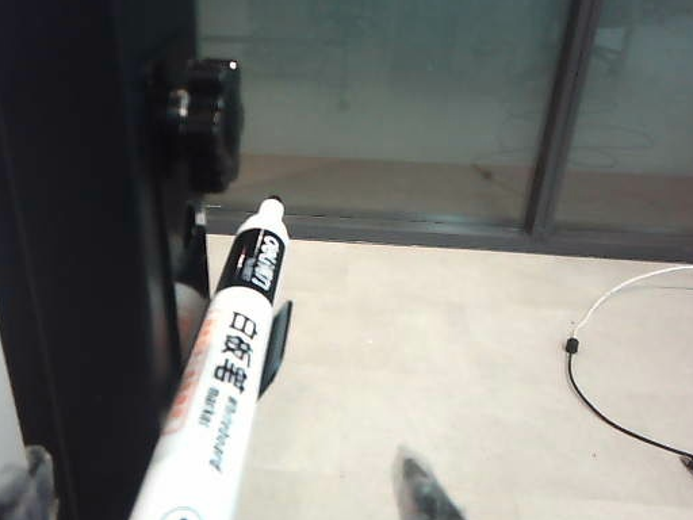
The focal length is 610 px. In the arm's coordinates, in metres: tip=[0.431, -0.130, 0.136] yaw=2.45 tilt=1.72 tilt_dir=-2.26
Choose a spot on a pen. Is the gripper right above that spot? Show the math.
Pen: pixel (219, 397)
Going straight down, the gripper lands at: (224, 470)
Error right in the image ≈ -0.002 m
Error up in the image ≈ 0.012 m
Image right, in the arm's axes = (cos(yaw), sin(yaw)) = (cos(2.45), sin(2.45)) = (-0.770, 0.638)
Image up, in the arm's axes = (-sin(yaw), cos(yaw)) = (-0.638, -0.770)
Move = error right * image right + error up * image up = -0.002 * (-0.770, 0.638) + 0.012 * (-0.638, -0.770) = (-0.006, -0.011) m
Target = tip + move = (0.431, -0.130) + (-0.006, -0.011) = (0.425, -0.141) m
Length of the move = sqrt((-0.006)^2 + (-0.011)^2) = 0.013 m
Lined up (within 0.02 m)? 0.013 < 0.02, so yes
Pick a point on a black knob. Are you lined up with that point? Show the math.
Black knob: pixel (206, 122)
Going straight down, the gripper lands at: (224, 470)
Error right in the image ≈ -0.004 m
Error up in the image ≈ 0.015 m
Image right, in the arm's axes = (cos(yaw), sin(yaw)) = (cos(2.45), sin(2.45)) = (-0.770, 0.638)
Image up, in the arm's axes = (-sin(yaw), cos(yaw)) = (-0.638, -0.770)
Move = error right * image right + error up * image up = -0.004 * (-0.770, 0.638) + 0.015 * (-0.638, -0.770) = (-0.006, -0.014) m
Target = tip + move = (0.431, -0.130) + (-0.006, -0.014) = (0.425, -0.144) m
Length of the move = sqrt((-0.006)^2 + (-0.014)^2) = 0.015 m
Lined up (within 0.02 m)? 0.015 < 0.02, so yes
